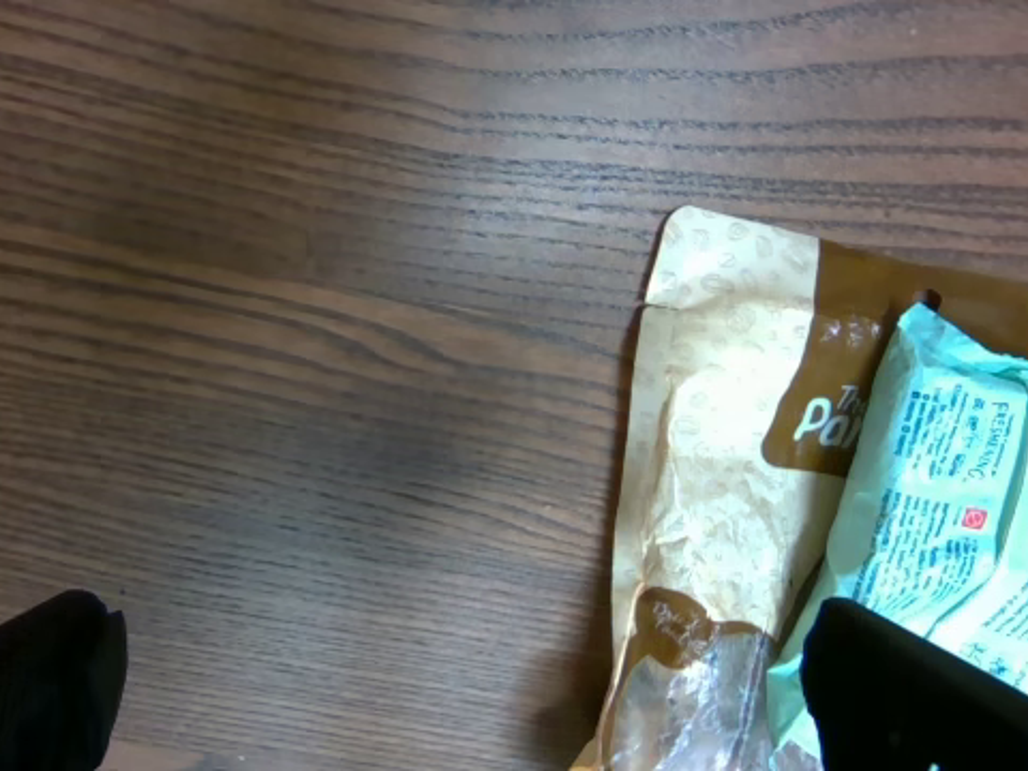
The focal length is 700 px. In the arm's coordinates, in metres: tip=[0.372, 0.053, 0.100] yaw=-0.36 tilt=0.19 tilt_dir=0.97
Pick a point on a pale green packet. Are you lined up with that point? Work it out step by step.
Pale green packet: at (979, 536)
Spot straight below the gripper: (425, 405)
Offset right in the image ≈ 0.140 m
Offset up in the image ≈ -0.024 m
Image right, in the arm's axes = (cos(yaw), sin(yaw)) = (cos(-0.36), sin(-0.36)) = (0.936, -0.352)
Image up, in the arm's axes = (-sin(yaw), cos(yaw)) = (0.352, 0.936)
Move = offset right · image right + offset up · image up = 0.140 · (0.936, -0.352) + (-0.024) · (0.352, 0.936) = (0.123, -0.072) m
Target = tip + move = (0.372, 0.053) + (0.123, -0.072) = (0.495, -0.019) m
Length of the move = √(0.123² + (-0.072)²) = 0.143 m
Lined up (within 0.02 m)? 0.143 ≥ 0.02, so no
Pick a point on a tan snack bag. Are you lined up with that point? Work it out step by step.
Tan snack bag: at (774, 309)
Spot straight below the gripper: (425, 405)
Offset right in the image ≈ 0.095 m
Offset up in the image ≈ 0.028 m
Image right, in the arm's axes = (cos(yaw), sin(yaw)) = (cos(-0.36), sin(-0.36)) = (0.936, -0.352)
Image up, in the arm's axes = (-sin(yaw), cos(yaw)) = (0.352, 0.936)
Move = offset right · image right + offset up · image up = 0.095 · (0.936, -0.352) + 0.028 · (0.352, 0.936) = (0.099, -0.007) m
Target = tip + move = (0.372, 0.053) + (0.099, -0.007) = (0.471, 0.046) m
Length of the move = √(0.099² + (-0.007)²) = 0.099 m
Lined up (within 0.02 m)? 0.099 ≥ 0.02, so no
